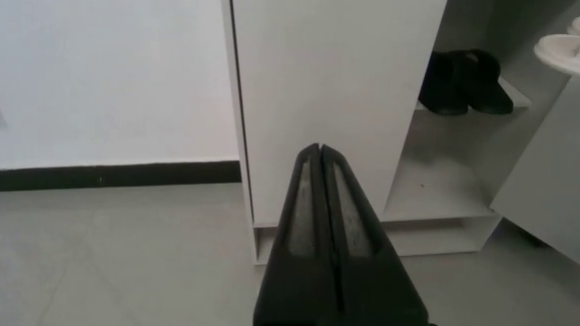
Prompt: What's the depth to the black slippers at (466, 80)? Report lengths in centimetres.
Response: roughly 59.1 centimetres

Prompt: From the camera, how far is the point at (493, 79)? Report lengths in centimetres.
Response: roughly 59.3 centimetres

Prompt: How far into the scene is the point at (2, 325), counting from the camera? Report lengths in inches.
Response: roughly 25.1 inches

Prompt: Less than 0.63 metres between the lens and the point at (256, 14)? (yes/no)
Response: yes

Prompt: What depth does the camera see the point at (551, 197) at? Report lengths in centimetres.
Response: roughly 56.6 centimetres

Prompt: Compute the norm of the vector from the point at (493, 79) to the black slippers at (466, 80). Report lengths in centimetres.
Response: roughly 5.2 centimetres

